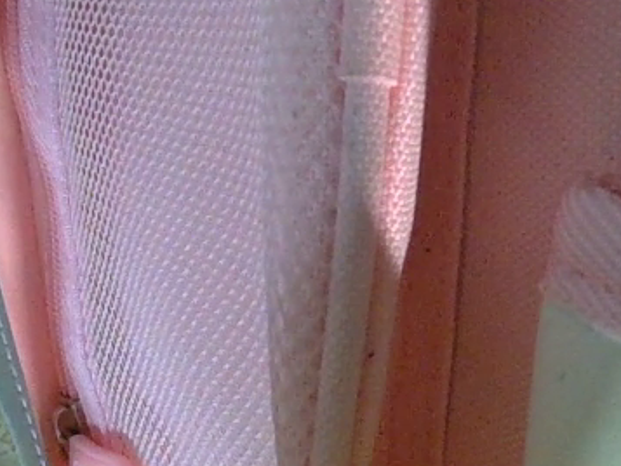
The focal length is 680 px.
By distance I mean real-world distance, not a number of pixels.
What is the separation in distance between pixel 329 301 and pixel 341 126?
18mm

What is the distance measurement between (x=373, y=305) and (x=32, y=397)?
95 millimetres

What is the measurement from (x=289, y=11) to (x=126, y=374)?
0.245ft

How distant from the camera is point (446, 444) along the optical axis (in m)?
0.088

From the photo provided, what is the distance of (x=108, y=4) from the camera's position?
0.339 feet

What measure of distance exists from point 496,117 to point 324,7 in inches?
0.96

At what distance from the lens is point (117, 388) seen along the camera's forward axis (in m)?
0.122

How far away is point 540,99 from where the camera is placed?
75 millimetres

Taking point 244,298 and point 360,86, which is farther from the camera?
point 244,298

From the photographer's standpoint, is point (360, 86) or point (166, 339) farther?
point (166, 339)

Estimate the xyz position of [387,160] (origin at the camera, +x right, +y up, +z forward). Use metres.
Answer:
(0.008, 0.007, 0.070)

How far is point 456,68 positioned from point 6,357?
106 mm

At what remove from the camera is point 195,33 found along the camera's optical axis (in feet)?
0.307

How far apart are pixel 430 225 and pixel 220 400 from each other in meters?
0.043

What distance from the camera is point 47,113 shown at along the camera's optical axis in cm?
11.7

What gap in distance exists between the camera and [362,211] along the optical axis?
70 mm

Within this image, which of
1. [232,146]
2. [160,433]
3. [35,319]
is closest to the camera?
[232,146]

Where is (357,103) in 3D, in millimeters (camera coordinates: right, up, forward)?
(5, 13, 69)

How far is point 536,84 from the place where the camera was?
0.247ft

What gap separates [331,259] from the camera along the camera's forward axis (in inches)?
2.82

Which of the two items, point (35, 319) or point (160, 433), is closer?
point (160, 433)

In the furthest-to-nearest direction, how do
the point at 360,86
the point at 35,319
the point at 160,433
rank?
the point at 35,319
the point at 160,433
the point at 360,86

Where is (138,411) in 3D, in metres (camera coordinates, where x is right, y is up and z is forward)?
(-0.031, -0.032, 0.119)
